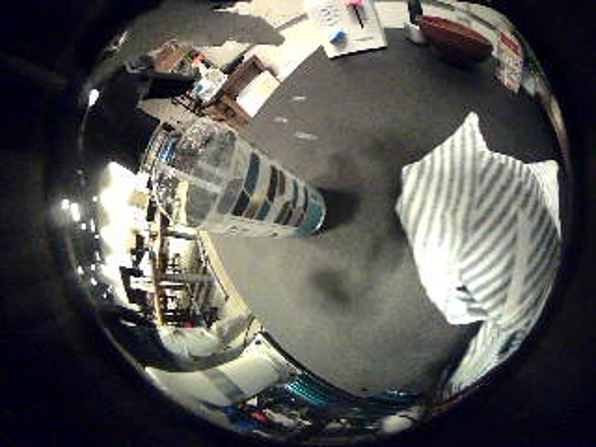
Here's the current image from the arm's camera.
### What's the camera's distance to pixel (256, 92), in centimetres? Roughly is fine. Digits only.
63

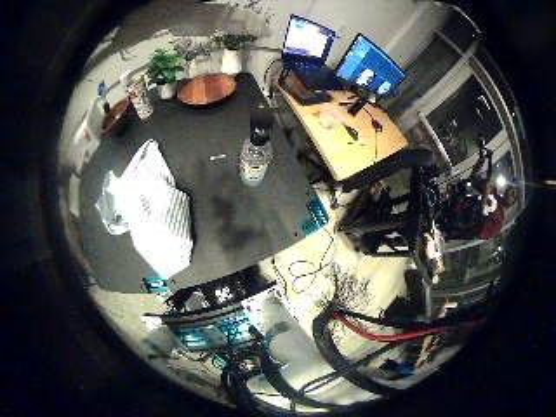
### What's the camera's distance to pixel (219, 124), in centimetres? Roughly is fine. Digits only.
41

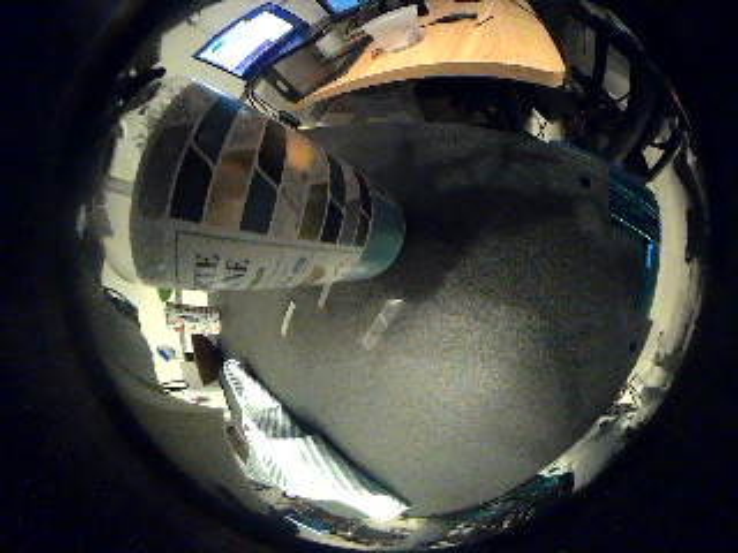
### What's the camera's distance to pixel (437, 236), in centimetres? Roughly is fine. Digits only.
12

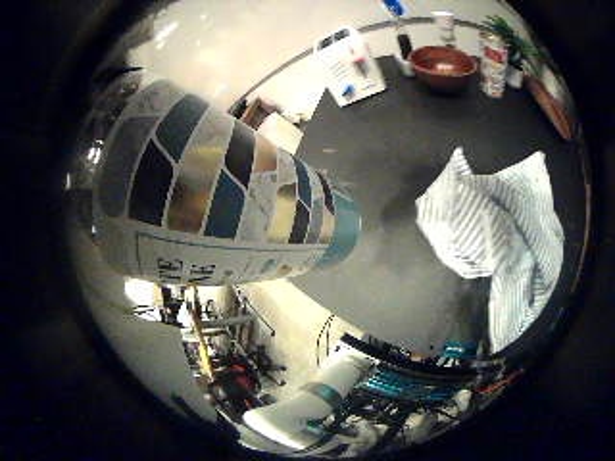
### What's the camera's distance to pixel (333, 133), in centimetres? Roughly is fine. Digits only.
42

